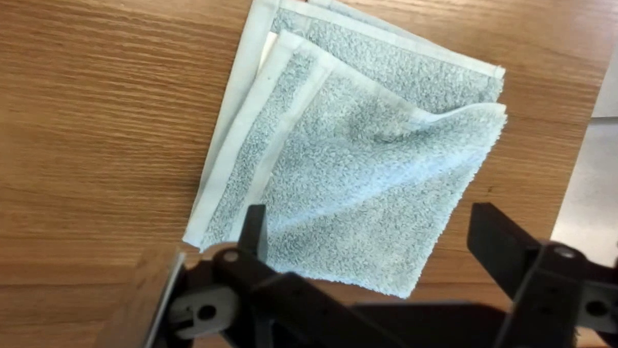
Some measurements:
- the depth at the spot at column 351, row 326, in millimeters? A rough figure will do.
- The spot at column 351, row 326 lies at roughly 79mm from the camera.
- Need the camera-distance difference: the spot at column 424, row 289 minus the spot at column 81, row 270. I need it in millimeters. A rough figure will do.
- Behind the spot at column 81, row 270, at a greater camera distance, sits the spot at column 424, row 289, by 43mm.
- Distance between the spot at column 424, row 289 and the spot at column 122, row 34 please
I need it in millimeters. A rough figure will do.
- The spot at column 424, row 289 and the spot at column 122, row 34 sit about 279mm from each other.
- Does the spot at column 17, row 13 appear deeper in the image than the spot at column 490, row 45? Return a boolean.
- false
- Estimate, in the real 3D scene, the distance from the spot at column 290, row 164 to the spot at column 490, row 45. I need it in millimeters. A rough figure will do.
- The distance separating the spot at column 290, row 164 and the spot at column 490, row 45 is roughly 156mm.
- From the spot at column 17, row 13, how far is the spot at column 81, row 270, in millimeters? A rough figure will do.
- In the real scene, the spot at column 17, row 13 and the spot at column 81, row 270 are separated by 164mm, point to point.
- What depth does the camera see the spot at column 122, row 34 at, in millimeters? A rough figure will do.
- Relative to the camera, the spot at column 122, row 34 sits at a depth of 222mm.
